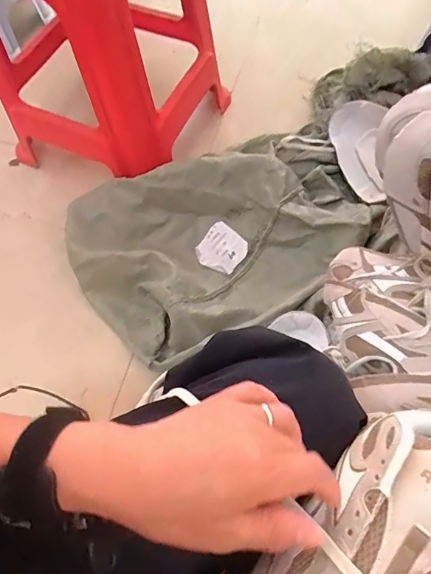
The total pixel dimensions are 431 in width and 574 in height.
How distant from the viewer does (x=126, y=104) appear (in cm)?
90.9

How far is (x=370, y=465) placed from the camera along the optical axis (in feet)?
0.922

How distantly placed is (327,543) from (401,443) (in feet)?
0.253

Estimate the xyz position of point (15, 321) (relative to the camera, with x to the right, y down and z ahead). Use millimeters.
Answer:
(-403, 69, 855)

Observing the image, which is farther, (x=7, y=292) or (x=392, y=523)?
(x=7, y=292)

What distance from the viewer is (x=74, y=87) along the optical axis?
3.393 feet

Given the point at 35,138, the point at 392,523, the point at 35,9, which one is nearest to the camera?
the point at 392,523

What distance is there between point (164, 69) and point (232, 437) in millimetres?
1116

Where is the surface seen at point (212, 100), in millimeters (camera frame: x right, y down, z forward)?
(-6, -435, 990)

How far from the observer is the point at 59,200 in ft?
3.437

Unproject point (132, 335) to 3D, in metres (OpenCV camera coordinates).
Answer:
(-0.155, 0.090, 0.789)

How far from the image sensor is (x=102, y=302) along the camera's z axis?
32.50 inches

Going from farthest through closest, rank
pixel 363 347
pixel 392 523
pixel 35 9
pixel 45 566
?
pixel 35 9 > pixel 363 347 > pixel 45 566 > pixel 392 523

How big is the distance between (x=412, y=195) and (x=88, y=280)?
1.906 feet

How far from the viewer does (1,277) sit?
34.19 inches

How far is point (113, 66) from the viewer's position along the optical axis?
82.6 centimetres

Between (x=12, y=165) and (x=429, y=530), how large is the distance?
3.338ft

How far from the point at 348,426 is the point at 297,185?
61.2 cm

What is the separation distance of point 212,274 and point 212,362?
46.0 centimetres

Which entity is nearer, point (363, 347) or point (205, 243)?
point (363, 347)

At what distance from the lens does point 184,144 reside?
3.223 ft

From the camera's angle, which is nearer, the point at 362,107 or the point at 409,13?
the point at 362,107

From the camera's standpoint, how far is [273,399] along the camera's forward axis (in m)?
0.289
